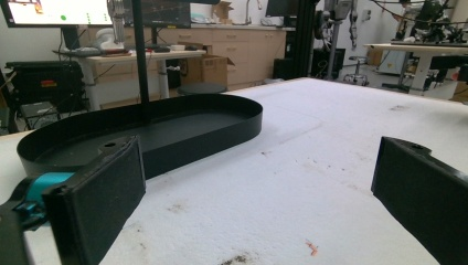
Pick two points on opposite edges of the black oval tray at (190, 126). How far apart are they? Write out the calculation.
Physical span ~ 25.0 cm
Edge pixels: (22, 162), (260, 120)
Apparent span = sqrt((260 - 22)**2 + (162 - 120)**2) = 242 px
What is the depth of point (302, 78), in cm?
73.2
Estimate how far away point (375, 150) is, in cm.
30.1
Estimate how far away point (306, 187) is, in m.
0.23
